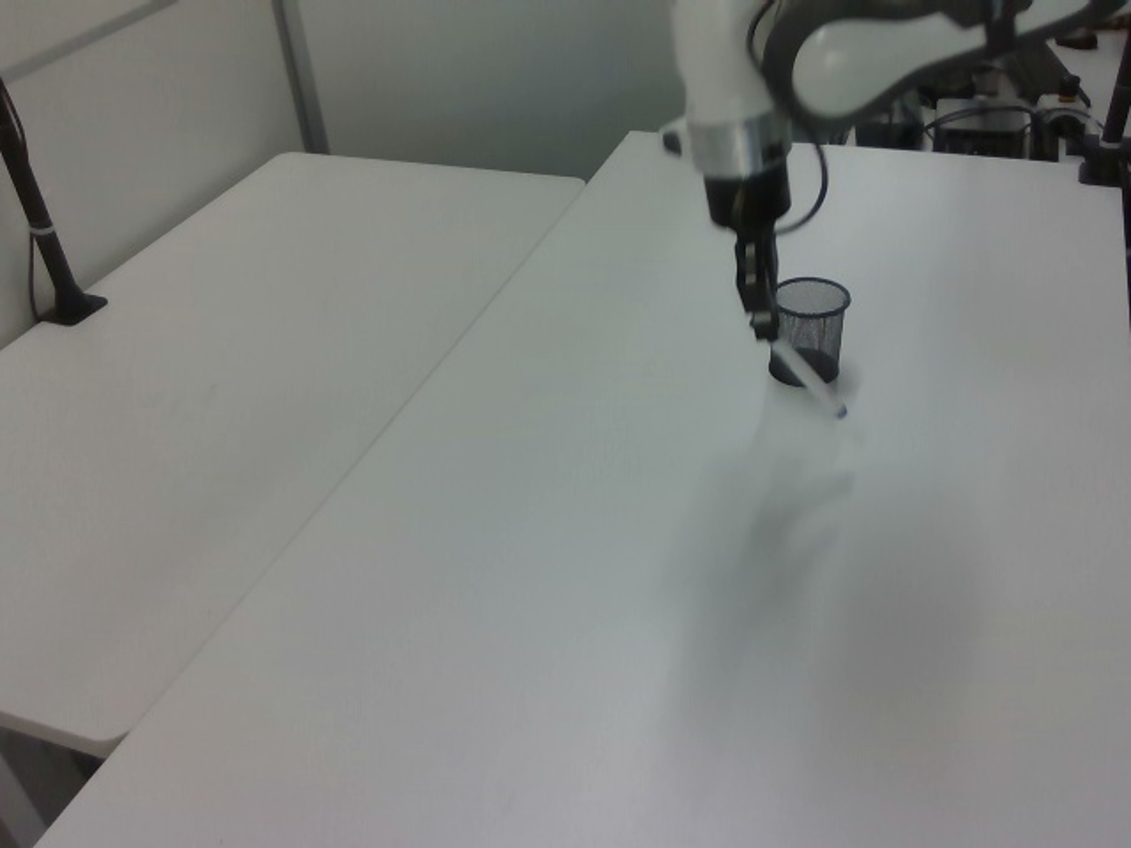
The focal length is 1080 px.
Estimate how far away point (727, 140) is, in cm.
90.8
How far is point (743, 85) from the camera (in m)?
0.883
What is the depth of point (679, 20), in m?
0.872
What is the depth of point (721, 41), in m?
0.861
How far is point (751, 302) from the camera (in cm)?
100.2
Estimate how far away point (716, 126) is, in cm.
90.4
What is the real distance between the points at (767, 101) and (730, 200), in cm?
9.1
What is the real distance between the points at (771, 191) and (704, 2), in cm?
17.4
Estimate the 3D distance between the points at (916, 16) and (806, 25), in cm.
7.5
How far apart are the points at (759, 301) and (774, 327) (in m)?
0.048
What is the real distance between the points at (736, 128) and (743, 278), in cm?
13.3
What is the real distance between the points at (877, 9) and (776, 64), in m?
0.078
